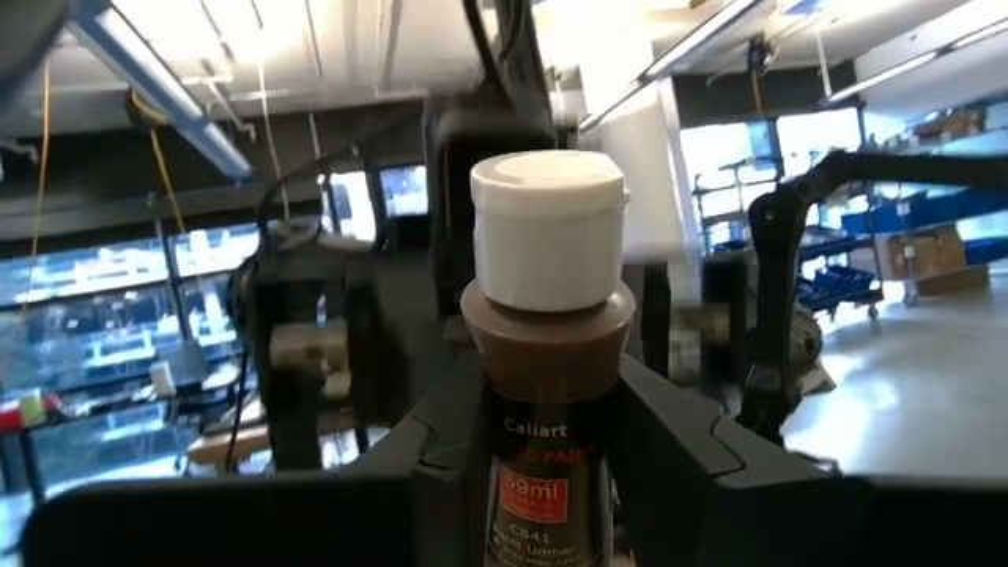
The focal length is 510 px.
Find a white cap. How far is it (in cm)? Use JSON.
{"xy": [552, 196], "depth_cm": 7.7}
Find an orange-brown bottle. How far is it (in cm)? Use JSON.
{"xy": [547, 300], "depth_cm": 8.3}
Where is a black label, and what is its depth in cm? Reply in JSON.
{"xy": [552, 487], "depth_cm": 9.2}
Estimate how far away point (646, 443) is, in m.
0.078
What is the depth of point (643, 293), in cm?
17.9
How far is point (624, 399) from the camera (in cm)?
8.8
